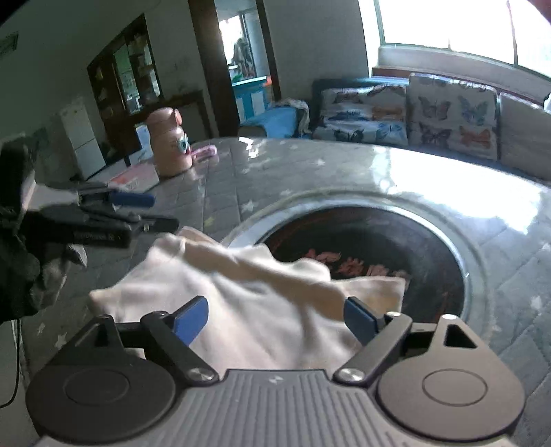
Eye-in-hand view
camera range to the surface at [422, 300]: 200 mm
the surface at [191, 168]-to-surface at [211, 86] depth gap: 1741 mm
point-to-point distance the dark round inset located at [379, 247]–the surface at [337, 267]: 55 mm
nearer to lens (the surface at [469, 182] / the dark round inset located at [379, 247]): The dark round inset located at [379, 247]
